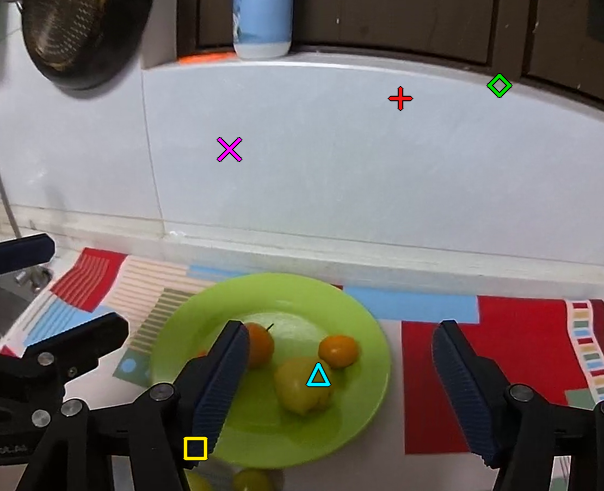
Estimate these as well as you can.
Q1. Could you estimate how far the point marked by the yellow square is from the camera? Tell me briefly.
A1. Roughly 6.7 centimeters.

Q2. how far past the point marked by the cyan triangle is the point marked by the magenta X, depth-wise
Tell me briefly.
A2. Roughly 9.0 centimeters.

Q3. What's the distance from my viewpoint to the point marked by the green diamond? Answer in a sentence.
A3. The camera is 25.8 centimeters from the point marked by the green diamond.

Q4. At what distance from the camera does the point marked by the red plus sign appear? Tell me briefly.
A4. Estimated at 27.1 centimeters.

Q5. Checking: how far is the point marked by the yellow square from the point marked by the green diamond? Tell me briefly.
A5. About 35.4 centimeters apart.

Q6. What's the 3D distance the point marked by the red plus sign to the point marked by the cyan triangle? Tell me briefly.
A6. Estimated: 24.3 centimeters.

